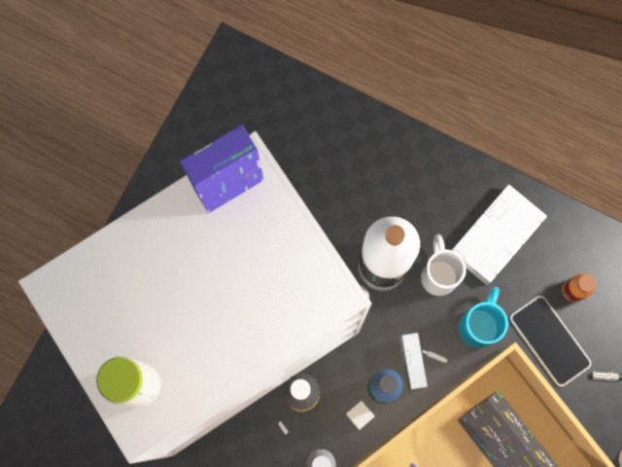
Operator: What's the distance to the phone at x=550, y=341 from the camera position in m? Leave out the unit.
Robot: 1.84
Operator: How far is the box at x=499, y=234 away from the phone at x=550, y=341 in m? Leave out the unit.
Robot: 0.21
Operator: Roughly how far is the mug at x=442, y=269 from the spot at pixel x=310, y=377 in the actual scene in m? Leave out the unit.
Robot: 0.34
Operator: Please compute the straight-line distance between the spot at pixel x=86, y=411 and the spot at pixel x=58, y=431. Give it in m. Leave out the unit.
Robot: 0.06
